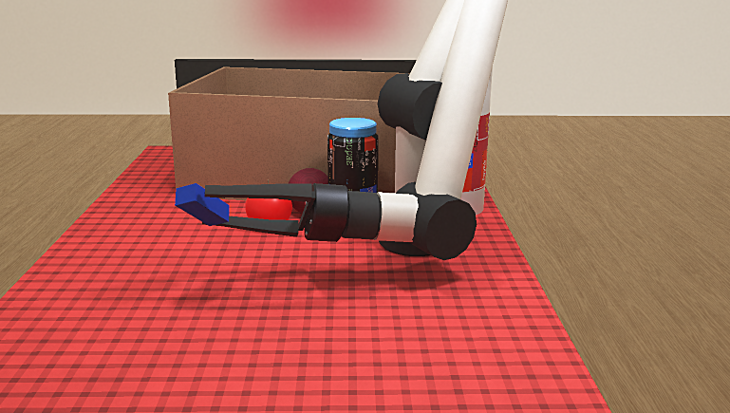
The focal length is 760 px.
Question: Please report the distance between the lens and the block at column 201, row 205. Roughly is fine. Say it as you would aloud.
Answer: Thirty-three inches.

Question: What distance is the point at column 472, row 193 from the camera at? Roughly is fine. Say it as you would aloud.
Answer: Forty-five inches.

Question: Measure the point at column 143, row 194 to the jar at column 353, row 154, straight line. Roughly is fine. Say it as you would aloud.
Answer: Sixteen inches.

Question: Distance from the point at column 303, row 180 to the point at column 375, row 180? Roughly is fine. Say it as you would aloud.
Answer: Four inches.

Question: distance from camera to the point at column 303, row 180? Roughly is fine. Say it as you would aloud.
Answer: Forty-four inches.

